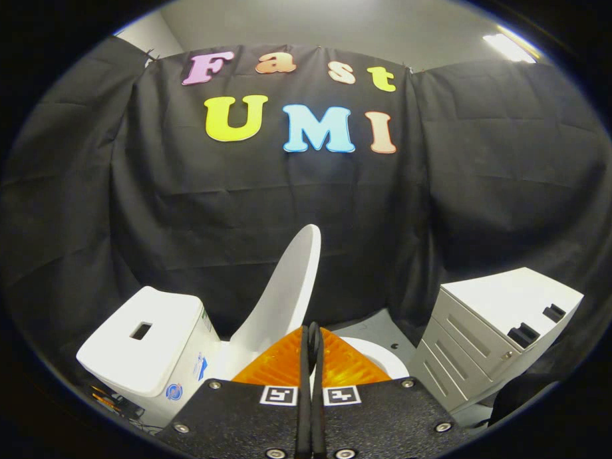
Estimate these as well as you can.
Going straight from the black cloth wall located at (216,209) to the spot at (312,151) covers 22.6 inches.
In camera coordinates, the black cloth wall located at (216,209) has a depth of 38.3 inches.
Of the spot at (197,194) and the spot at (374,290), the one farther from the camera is the spot at (374,290).
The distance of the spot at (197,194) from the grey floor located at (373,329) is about 52.6 inches.
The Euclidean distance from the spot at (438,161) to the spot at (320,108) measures 29.6 inches.
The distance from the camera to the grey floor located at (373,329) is 46.9 inches.
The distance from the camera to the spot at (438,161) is 40.8 inches.
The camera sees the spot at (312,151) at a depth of 41.1 inches.
